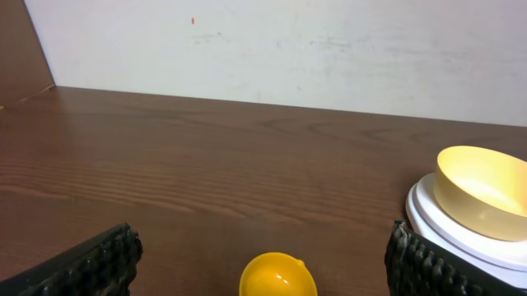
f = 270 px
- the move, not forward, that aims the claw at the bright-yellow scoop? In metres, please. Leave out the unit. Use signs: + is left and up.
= [-0.01, -0.14]
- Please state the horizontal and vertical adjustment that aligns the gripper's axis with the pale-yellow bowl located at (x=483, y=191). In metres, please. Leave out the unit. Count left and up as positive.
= [-0.26, -0.11]
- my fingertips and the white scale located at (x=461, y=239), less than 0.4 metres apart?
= Yes.
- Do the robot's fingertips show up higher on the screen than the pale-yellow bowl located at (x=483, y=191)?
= No.
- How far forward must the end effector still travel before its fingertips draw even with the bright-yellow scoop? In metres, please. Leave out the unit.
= 0.10
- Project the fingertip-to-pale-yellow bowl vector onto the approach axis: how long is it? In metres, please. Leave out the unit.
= 0.19
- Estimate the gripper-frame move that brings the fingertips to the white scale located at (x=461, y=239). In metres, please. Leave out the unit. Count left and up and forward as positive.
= [-0.20, -0.13, 0.13]
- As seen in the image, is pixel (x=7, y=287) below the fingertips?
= Yes.
